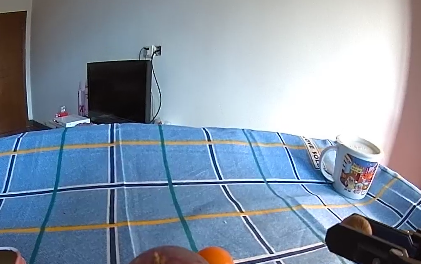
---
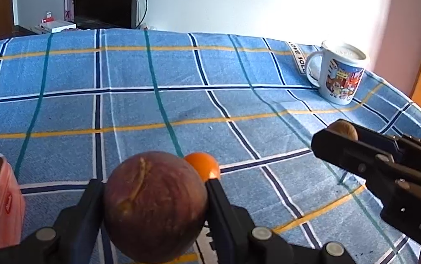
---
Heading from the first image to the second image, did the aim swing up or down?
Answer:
down
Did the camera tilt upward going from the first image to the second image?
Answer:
no
